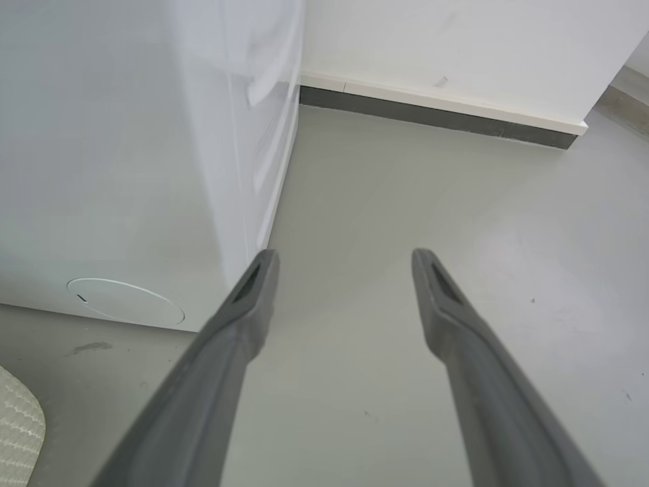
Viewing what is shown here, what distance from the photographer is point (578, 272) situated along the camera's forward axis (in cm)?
57.5

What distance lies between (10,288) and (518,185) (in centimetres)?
85.8

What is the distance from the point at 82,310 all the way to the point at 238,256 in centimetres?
21.3

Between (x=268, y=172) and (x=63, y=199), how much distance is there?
247 mm

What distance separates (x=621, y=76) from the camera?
1054 mm

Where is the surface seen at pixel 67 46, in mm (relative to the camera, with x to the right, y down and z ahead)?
(-114, -87, 147)

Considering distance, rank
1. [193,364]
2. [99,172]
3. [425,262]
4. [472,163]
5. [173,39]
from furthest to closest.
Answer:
[472,163] > [99,172] > [173,39] > [425,262] > [193,364]

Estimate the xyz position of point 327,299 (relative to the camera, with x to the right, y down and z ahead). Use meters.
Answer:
(0.005, 0.083, 0.498)

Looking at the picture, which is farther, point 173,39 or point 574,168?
point 574,168

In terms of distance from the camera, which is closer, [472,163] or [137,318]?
[137,318]

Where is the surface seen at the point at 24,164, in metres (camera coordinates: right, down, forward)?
(-0.184, -0.049, 0.208)

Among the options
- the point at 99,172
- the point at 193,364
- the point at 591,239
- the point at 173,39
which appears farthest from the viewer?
the point at 591,239

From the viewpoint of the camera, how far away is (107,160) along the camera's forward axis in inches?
7.88

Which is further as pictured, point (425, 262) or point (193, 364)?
point (425, 262)

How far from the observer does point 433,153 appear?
752mm

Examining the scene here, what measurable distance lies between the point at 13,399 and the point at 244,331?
1.132 feet

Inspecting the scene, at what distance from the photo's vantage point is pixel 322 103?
2.701 ft

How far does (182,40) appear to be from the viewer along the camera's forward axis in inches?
5.74

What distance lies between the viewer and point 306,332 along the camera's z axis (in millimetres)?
463

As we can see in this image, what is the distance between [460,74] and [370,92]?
0.654ft

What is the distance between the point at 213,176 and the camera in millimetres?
215

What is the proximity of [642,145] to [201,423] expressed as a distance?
4.247 feet

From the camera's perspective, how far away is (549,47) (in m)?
0.64
